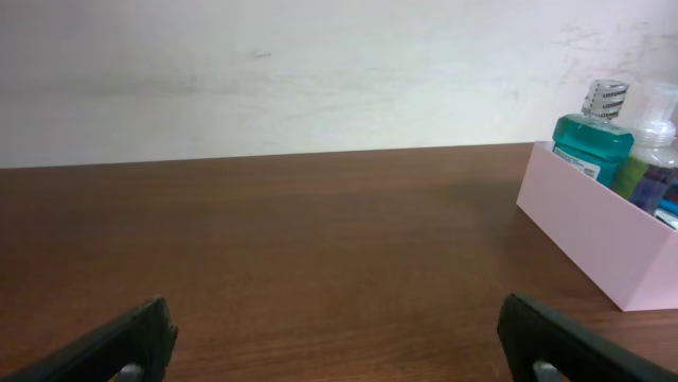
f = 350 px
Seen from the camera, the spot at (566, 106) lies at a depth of 25.5 inches.
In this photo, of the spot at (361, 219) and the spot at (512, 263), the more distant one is the spot at (361, 219).
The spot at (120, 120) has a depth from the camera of 22.3 inches.
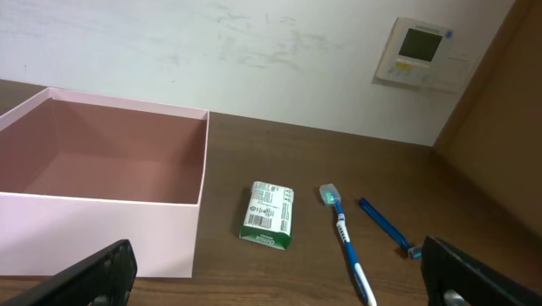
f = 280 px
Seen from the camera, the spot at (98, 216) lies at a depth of 8.3 inches.
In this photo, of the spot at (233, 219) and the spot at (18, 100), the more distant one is the spot at (18, 100).
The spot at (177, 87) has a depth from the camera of 22.9 inches.
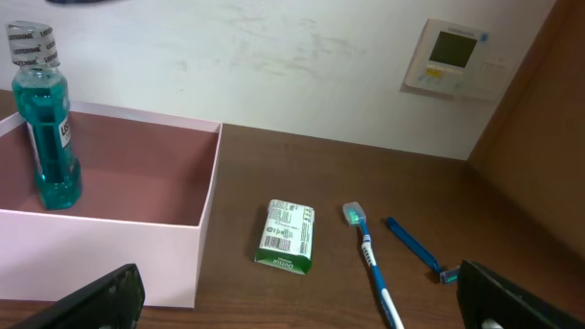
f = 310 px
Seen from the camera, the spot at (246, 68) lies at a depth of 22.4 inches.
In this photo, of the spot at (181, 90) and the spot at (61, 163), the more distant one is the spot at (181, 90).
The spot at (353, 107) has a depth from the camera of 24.9 inches.
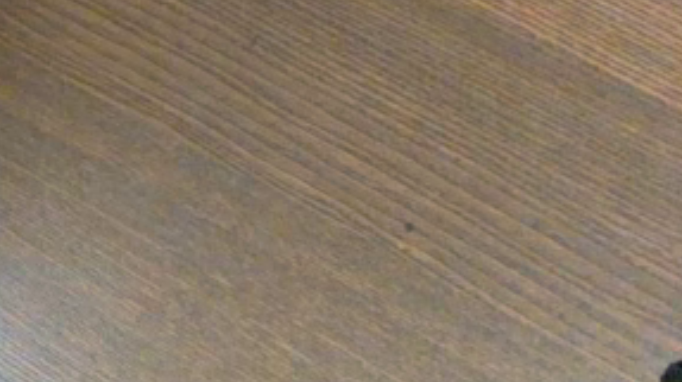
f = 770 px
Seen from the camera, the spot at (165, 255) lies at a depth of 12.9 inches.
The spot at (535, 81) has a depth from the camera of 12.4 inches.
